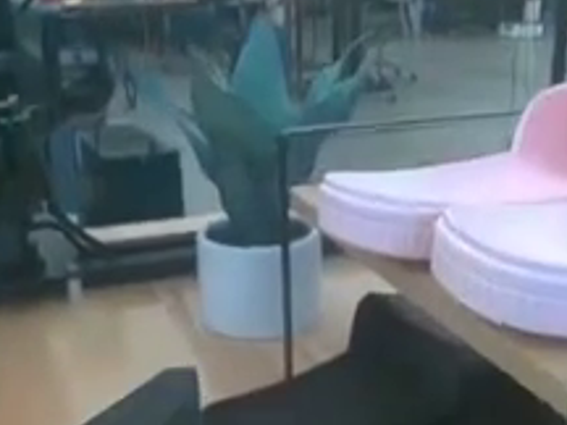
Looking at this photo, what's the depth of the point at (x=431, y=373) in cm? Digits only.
49.0
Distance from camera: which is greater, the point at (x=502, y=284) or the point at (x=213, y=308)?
point at (x=213, y=308)
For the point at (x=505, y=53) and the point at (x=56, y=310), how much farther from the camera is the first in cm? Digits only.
350.2
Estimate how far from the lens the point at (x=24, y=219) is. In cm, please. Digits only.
73.6
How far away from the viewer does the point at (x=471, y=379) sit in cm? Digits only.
46.9
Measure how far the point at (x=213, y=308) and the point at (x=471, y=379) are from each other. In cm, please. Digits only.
26.0
